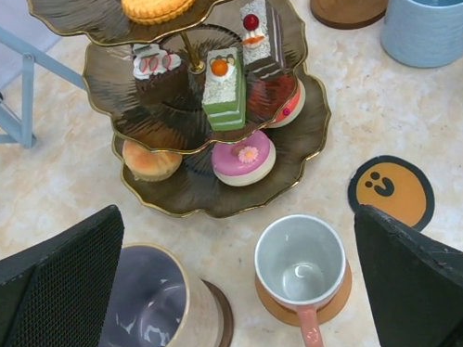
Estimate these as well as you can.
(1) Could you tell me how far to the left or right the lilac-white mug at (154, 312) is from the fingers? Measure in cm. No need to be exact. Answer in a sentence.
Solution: The left/right displacement of the lilac-white mug at (154, 312) relative to the tool tip is 8 cm left.
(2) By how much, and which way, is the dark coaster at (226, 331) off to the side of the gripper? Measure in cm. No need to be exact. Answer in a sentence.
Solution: Measured sideways from the fingers, the position of the dark coaster at (226, 331) is 1 cm left.
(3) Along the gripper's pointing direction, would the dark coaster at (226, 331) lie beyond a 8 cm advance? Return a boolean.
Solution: false
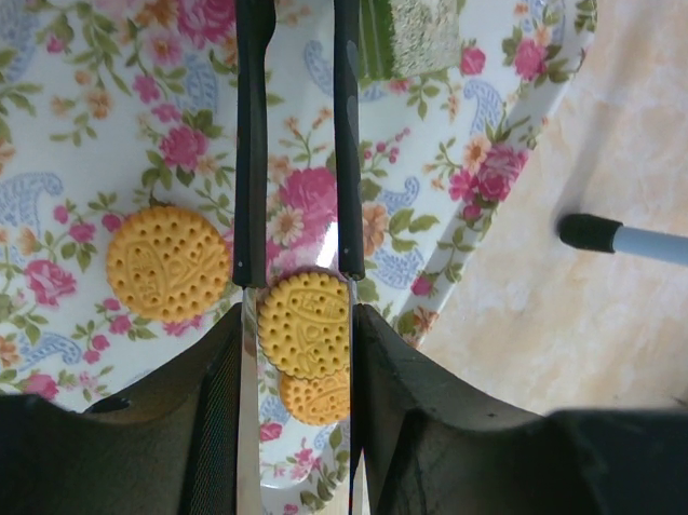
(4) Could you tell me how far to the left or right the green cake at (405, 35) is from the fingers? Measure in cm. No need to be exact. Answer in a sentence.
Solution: The left/right displacement of the green cake at (405, 35) relative to the tool tip is 4 cm right.
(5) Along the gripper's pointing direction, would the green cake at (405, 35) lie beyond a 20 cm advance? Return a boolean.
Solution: false
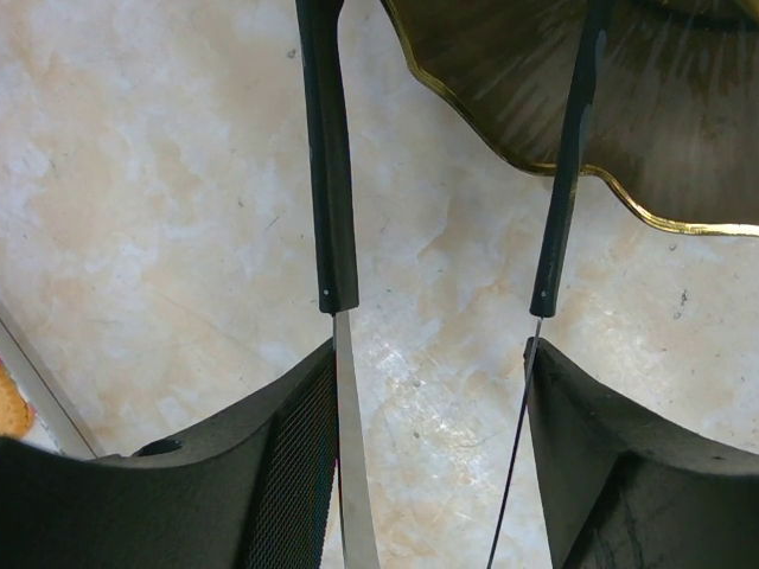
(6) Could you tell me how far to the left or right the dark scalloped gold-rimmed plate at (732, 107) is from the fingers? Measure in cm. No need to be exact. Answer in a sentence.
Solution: The left/right displacement of the dark scalloped gold-rimmed plate at (732, 107) relative to the tool tip is 9 cm right.
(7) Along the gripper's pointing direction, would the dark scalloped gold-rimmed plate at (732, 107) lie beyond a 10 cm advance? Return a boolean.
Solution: false
